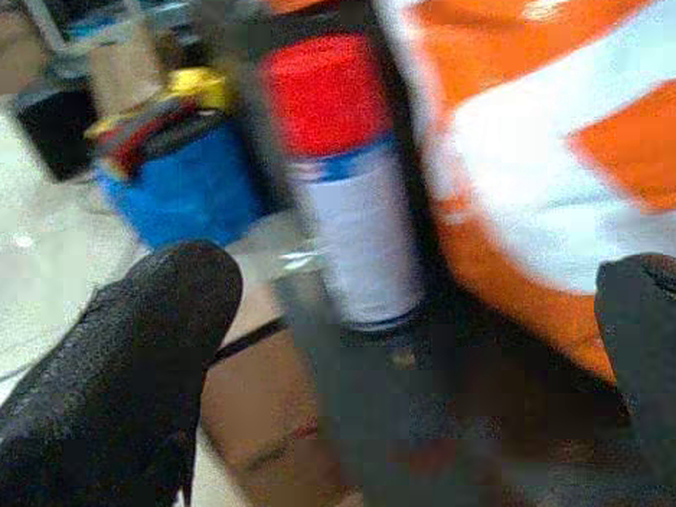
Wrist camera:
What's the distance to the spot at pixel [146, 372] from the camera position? ~7.2 centimeters
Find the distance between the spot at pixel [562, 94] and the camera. ~22.9 centimeters
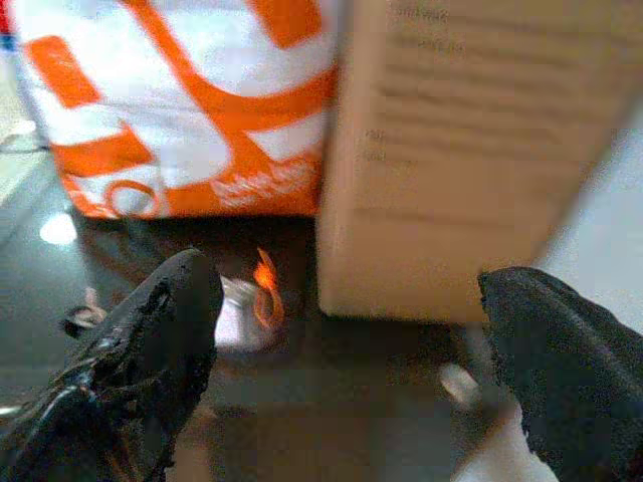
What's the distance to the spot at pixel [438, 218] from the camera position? ~29.7 centimeters
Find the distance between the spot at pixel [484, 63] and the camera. ~22.5 centimeters
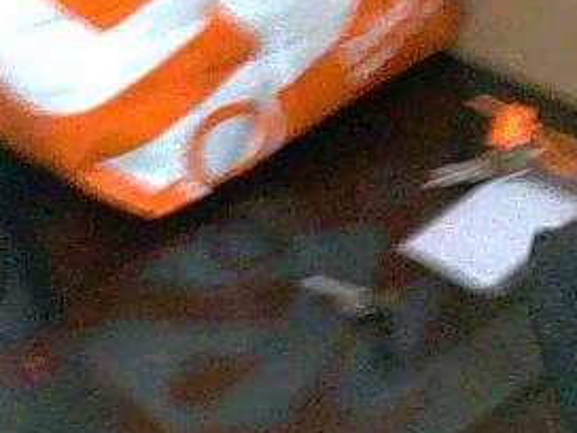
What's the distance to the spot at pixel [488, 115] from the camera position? ~52.1 centimeters
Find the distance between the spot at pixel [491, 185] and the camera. ~47.5 centimeters
